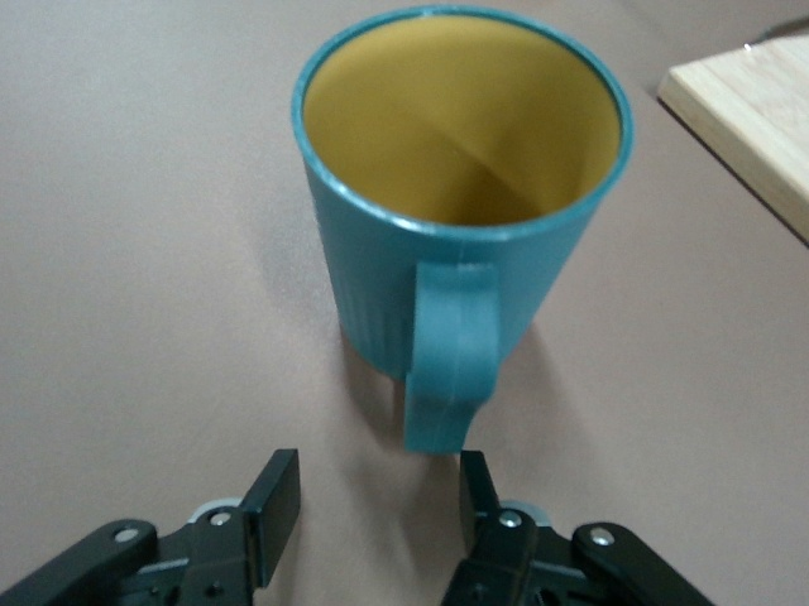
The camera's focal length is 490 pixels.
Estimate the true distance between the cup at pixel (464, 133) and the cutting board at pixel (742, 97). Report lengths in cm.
18.6 cm
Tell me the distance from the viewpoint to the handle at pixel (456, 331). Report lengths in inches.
3.9 in
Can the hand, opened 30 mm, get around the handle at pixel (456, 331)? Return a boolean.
true
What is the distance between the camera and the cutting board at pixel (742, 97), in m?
0.252 m
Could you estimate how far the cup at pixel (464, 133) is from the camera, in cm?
16.3 cm
